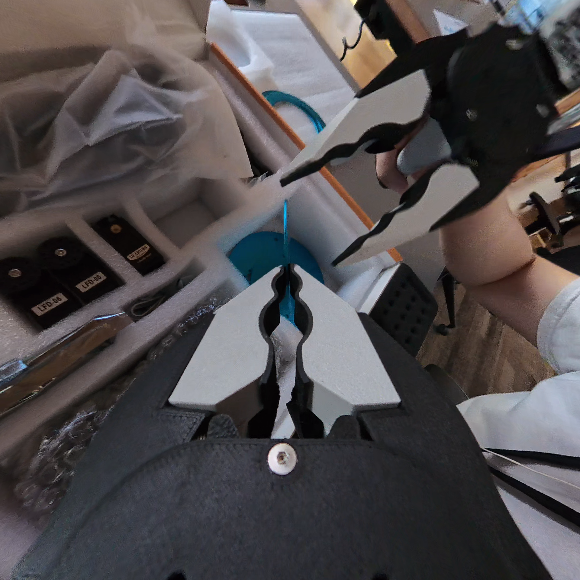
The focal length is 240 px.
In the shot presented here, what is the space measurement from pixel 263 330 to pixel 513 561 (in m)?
0.074

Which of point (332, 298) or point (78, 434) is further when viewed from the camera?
point (78, 434)

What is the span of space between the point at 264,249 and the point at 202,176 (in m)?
0.105

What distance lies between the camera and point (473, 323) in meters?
1.749

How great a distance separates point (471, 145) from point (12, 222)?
0.271 metres

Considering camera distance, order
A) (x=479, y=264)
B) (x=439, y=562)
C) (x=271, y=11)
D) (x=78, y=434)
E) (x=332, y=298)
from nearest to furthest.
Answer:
(x=439, y=562) < (x=332, y=298) < (x=78, y=434) < (x=479, y=264) < (x=271, y=11)

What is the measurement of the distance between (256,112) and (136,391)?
0.275 meters

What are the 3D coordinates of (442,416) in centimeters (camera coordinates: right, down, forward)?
(3.8, 3.2, 6.1)

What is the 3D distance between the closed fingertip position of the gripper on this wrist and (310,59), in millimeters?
519

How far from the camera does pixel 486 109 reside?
14.3 centimetres

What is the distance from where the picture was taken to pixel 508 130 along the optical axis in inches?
5.73

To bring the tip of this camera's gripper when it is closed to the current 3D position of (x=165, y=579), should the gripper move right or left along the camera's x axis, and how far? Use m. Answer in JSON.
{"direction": "left", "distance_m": 0.018}

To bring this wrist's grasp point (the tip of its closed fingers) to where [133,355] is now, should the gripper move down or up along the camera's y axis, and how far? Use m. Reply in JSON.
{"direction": "down", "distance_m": 0.054}

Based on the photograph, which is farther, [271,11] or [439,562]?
[271,11]

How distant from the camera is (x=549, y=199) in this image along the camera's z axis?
3180 mm

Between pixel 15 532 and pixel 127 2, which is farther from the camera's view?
pixel 127 2

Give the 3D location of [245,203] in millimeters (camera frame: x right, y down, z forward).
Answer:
(-40, -77, 217)

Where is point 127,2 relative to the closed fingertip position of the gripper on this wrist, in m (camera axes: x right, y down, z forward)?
(-0.125, -0.208, 0.035)

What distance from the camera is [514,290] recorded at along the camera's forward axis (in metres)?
0.330

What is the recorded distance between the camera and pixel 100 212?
0.528 feet

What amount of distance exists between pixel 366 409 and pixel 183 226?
238 mm

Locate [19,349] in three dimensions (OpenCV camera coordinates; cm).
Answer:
(-13.7, 3.0, 12.3)

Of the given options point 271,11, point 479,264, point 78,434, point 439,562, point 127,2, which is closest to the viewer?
point 439,562

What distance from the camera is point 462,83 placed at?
0.141m

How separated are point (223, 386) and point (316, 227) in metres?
0.235

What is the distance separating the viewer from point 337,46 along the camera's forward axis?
2.039 meters

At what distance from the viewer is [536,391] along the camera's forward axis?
28.2 cm
